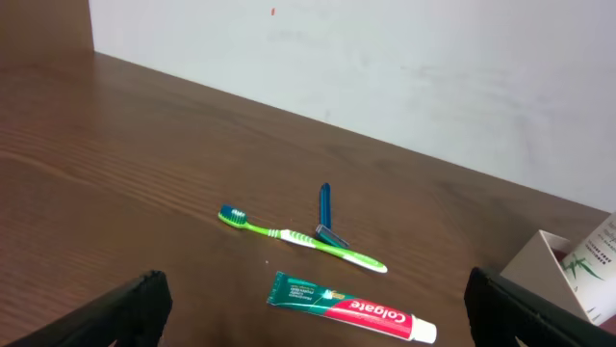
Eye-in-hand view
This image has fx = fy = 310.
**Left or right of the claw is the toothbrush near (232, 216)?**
The toothbrush near (232, 216)? left.

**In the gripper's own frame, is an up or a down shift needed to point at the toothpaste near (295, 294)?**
It's down in the gripper's frame.

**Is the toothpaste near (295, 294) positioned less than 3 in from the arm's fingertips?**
No.

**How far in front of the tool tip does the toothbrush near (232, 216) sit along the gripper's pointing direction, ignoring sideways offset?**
About 8.1 in along the axis.

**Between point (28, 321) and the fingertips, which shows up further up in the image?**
In the image, the fingertips appear further up.

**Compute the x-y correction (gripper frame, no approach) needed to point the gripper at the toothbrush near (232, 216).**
It's 3.2 in left and 4.4 in down.

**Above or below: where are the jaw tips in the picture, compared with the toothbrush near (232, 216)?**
In the picture, the jaw tips are below the toothbrush near (232, 216).

